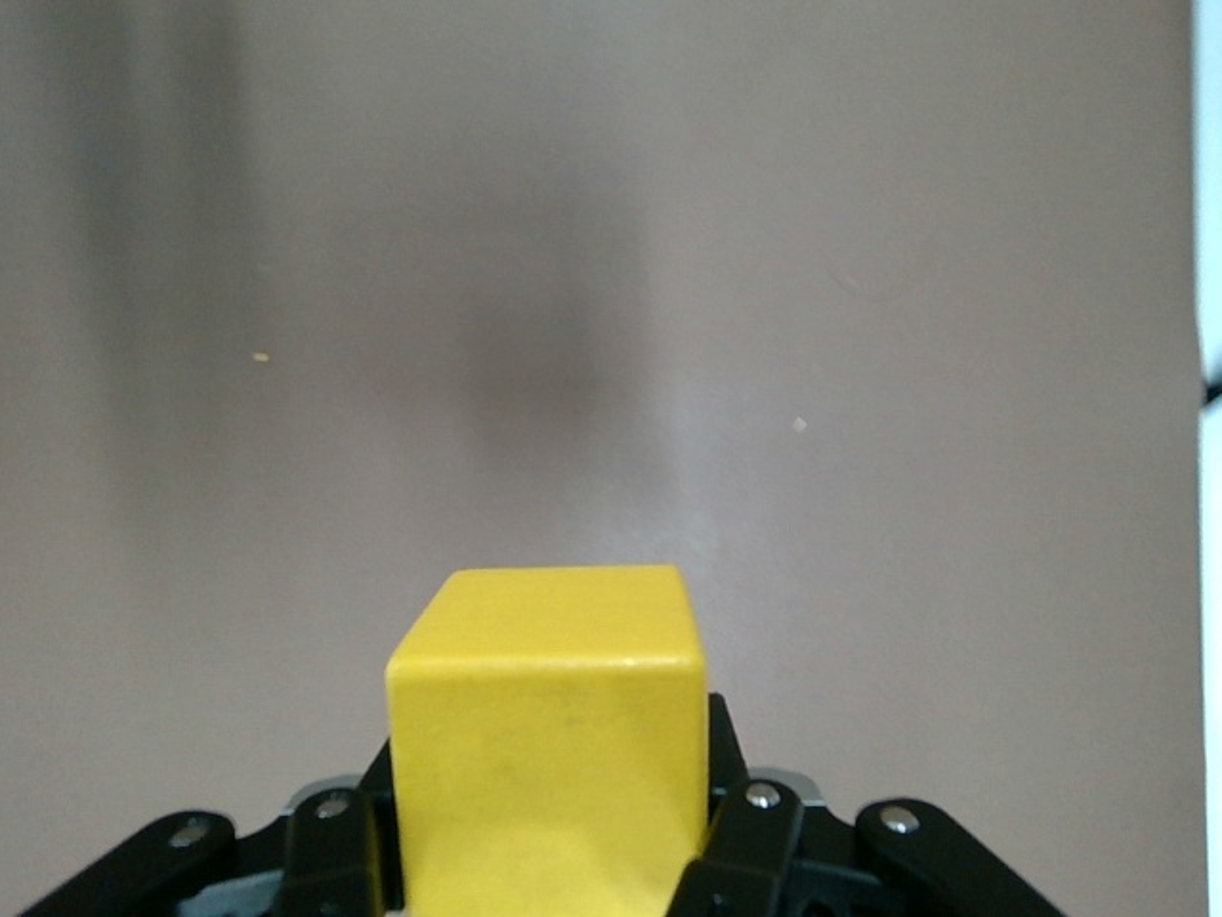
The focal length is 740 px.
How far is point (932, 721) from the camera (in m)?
0.39
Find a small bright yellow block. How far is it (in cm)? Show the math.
Pixel: (545, 688)
Edges: (392, 742), (705, 742)
Size in pixels = 705 - 392 = 313 px
True size ≈ 4.8 cm
Distance from the camera = focal length × true size / size in pixels = 740 × 4.8 / 313 = 11.3 cm
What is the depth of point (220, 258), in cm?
36.1
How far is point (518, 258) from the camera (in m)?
0.37
